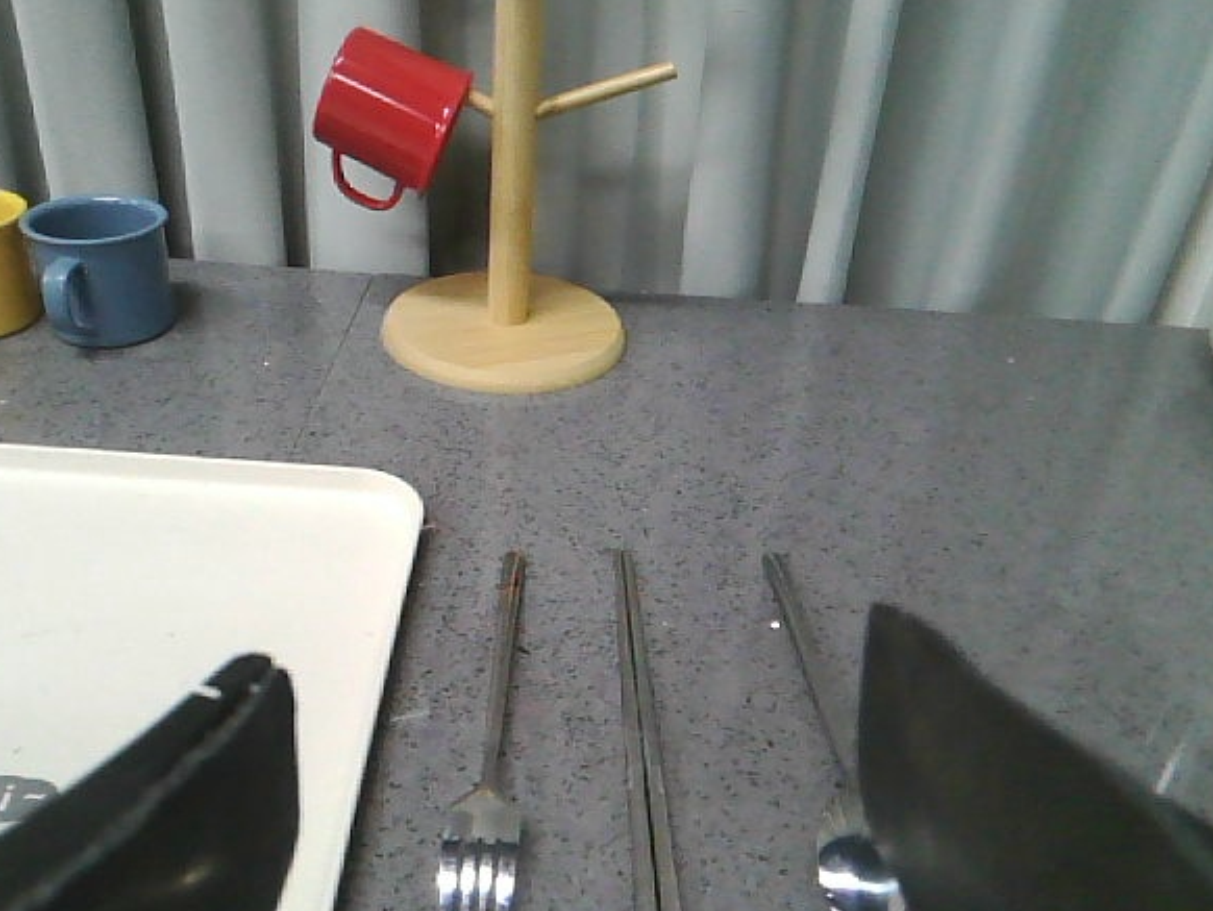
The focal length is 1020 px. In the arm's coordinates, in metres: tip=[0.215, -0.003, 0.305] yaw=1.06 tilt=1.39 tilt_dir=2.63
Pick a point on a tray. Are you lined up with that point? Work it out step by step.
Tray: pixel (155, 588)
Spot straight below the gripper: below the image
Gap right in the image ≈ -0.169 m
Gap up in the image ≈ 0.244 m
Image right, in the arm's axes = (cos(yaw), sin(yaw)) = (cos(1.06), sin(1.06)) = (0.489, 0.872)
Image up, in the arm's axes = (-sin(yaw), cos(yaw)) = (-0.872, 0.489)
Move = gap right × image right + gap up × image up = -0.169 × (0.489, 0.872) + 0.244 × (-0.872, 0.489) = (-0.295, -0.028) m
Target = tip + move = (0.215, -0.003) + (-0.295, -0.028) = (-0.080, -0.031) m
Distance to move = √((-0.295)² + (-0.028)²) = 0.296 m
Lined up (within 0.02 m)? 0.296 ≥ 0.02, so no
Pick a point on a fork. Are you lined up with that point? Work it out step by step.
Fork: pixel (490, 795)
Spot straight below the gripper: below the image
Gap right in the image ≈ -0.026 m
Gap up in the image ≈ 0.151 m
Image right, in the arm's axes = (cos(yaw), sin(yaw)) = (cos(1.06), sin(1.06)) = (0.489, 0.872)
Image up, in the arm's axes = (-sin(yaw), cos(yaw)) = (-0.872, 0.489)
Move = gap right × image right + gap up × image up = -0.026 × (0.489, 0.872) + 0.151 × (-0.872, 0.489) = (-0.144, 0.051) m
Target = tip + move = (0.215, -0.003) + (-0.144, 0.051) = (0.071, 0.048) m
Distance to move = √((-0.144)² + 0.051²) = 0.153 m
Lined up (within 0.02 m)? 0.153 ≥ 0.02, so no
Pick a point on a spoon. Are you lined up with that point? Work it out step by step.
Spoon: pixel (861, 882)
Spot straight below the gripper: below the image
Gap right in the image ≈ 0.091 m
Gap up in the image ≈ 0.126 m
Image right, in the arm's axes = (cos(yaw), sin(yaw)) = (cos(1.06), sin(1.06)) = (0.489, 0.872)
Image up, in the arm's axes = (-sin(yaw), cos(yaw)) = (-0.872, 0.489)
Move = gap right × image right + gap up × image up = 0.091 × (0.489, 0.872) + 0.126 × (-0.872, 0.489) = (-0.065, 0.141) m
Target = tip + move = (0.215, -0.003) + (-0.065, 0.141) = (0.150, 0.138) m
Distance to move = √((-0.065)² + 0.141²) = 0.155 m
Lined up (within 0.02 m)? 0.155 ≥ 0.02, so no
